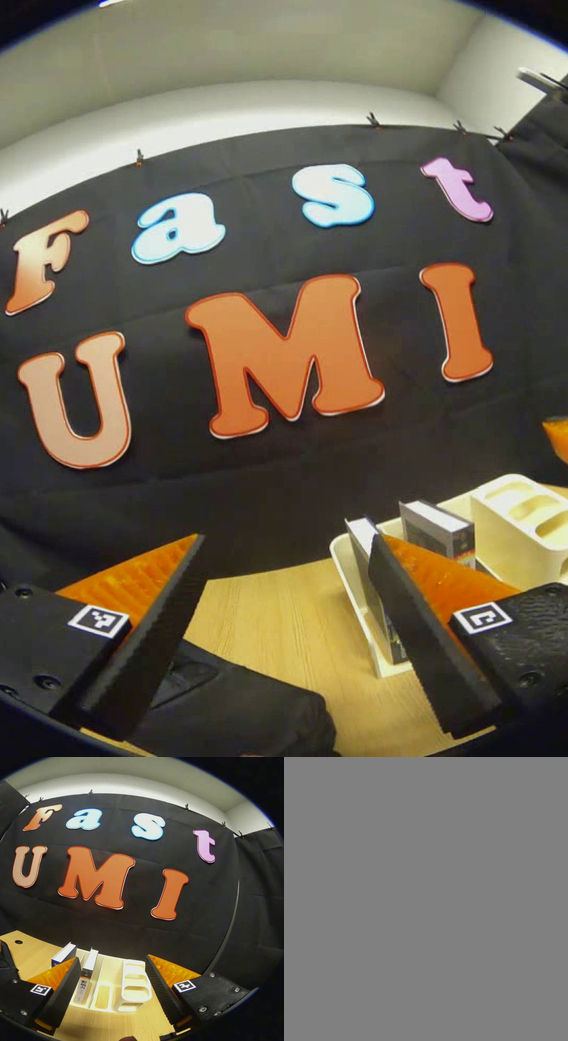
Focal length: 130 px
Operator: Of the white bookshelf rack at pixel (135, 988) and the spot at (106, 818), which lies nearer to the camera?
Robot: the white bookshelf rack at pixel (135, 988)
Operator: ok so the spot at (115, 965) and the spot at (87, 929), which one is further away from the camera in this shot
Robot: the spot at (87, 929)
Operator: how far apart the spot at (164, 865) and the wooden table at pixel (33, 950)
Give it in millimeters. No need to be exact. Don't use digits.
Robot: eight hundred ninety-four millimetres
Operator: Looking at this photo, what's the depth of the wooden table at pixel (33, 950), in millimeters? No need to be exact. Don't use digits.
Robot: four hundred fifty-two millimetres
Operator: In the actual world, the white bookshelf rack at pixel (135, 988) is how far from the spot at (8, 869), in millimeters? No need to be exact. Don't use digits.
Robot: one thousand fifty-three millimetres
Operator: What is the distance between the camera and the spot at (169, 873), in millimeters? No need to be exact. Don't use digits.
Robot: six hundred thirty-six millimetres
